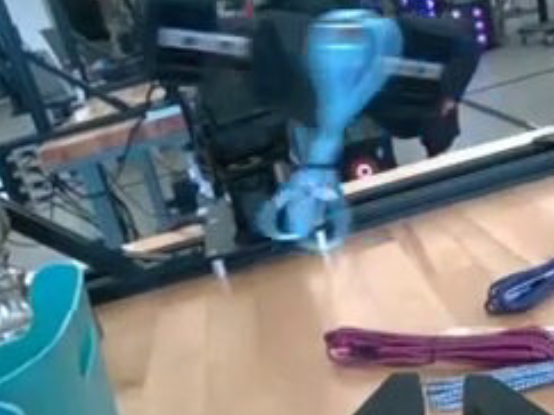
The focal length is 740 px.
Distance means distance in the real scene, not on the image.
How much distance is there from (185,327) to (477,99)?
15.146ft

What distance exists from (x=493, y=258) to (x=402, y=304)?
0.312 ft

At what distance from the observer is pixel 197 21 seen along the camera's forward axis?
43.4 cm

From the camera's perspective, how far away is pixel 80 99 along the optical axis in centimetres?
241.8

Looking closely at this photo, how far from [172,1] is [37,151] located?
169.4 cm

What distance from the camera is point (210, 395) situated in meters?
0.53

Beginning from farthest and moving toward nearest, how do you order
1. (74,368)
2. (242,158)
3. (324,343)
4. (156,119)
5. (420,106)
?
(156,119)
(242,158)
(324,343)
(420,106)
(74,368)

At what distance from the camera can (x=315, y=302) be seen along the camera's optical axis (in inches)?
24.88

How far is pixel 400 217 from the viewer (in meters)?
0.77

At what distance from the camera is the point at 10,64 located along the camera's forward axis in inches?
92.95

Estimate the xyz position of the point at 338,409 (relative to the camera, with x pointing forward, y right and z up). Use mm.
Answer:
(462, 40, -129)

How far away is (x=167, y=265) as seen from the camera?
77.2 centimetres

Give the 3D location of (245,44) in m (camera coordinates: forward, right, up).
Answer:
(0.439, -0.016, 0.092)

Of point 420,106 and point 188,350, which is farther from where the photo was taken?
point 188,350

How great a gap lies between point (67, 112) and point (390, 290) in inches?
74.99

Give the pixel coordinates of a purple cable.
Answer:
(436,347)

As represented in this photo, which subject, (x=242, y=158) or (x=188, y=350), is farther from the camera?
(x=242, y=158)

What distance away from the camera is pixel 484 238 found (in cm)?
65.9
